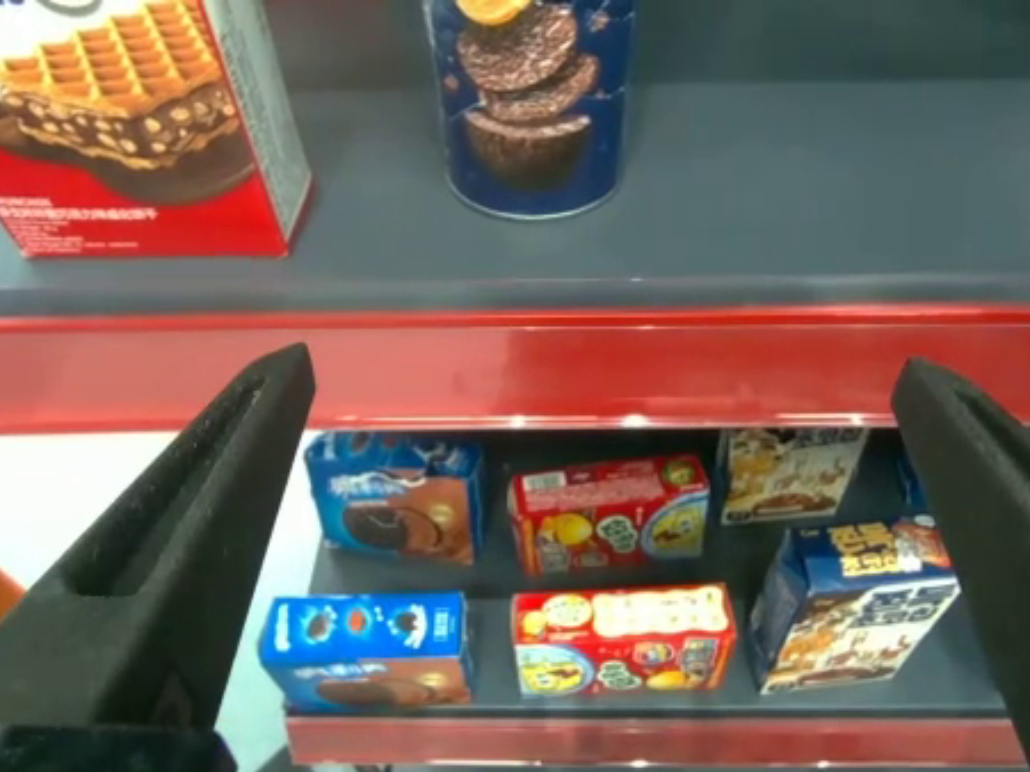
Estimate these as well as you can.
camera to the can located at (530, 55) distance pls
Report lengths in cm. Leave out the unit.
23.9
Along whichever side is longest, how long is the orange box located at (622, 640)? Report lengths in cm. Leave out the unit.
15.6
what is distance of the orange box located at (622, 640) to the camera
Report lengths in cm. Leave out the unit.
52.8
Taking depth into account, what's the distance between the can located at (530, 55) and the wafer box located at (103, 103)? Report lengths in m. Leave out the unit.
0.132
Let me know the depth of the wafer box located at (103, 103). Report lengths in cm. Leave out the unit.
22.7
